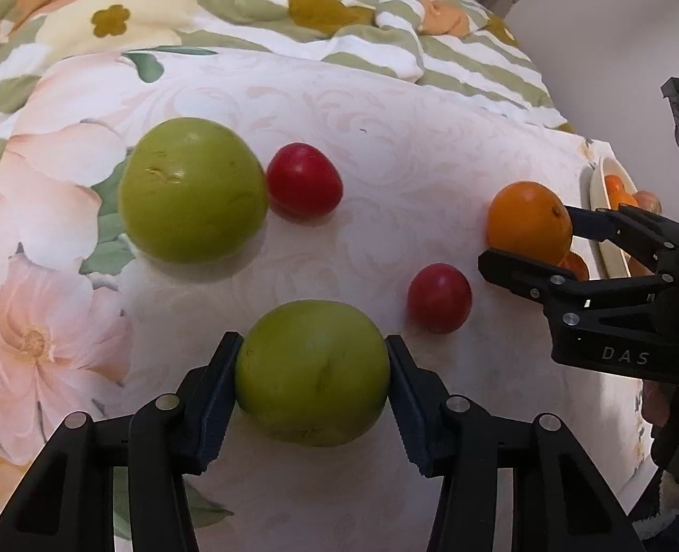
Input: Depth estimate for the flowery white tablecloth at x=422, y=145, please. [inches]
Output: Close to 7 inches.
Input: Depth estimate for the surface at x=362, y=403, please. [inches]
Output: Close to 4 inches.
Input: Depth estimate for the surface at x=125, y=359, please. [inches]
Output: Close to 4 inches.
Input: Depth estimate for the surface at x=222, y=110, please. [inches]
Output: Close to 6 inches.
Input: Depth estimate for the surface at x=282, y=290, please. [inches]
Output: Close to 5 inches.
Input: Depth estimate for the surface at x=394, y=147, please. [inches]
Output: Close to 7 inches.
